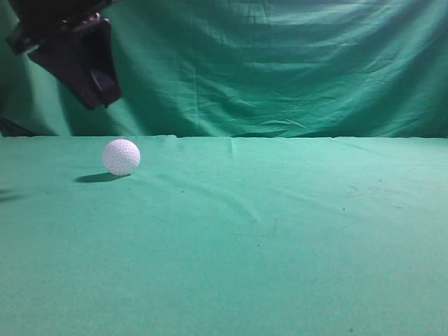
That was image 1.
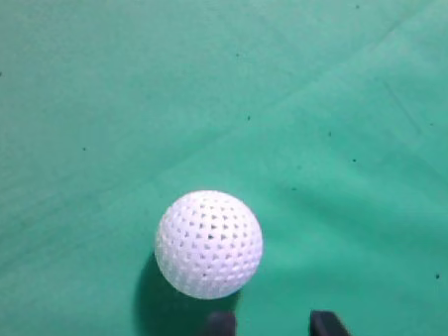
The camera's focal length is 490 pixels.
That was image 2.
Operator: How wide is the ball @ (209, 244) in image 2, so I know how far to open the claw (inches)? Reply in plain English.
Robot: About 1.5 inches.
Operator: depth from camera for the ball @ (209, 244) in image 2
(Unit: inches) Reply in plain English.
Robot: 6.5 inches or so.
